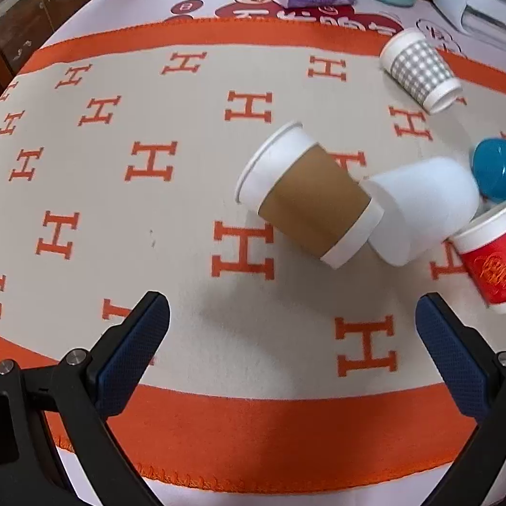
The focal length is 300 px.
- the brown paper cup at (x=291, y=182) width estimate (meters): 0.055
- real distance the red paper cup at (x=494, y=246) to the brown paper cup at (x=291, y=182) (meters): 0.154
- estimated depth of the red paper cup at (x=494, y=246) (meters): 0.176
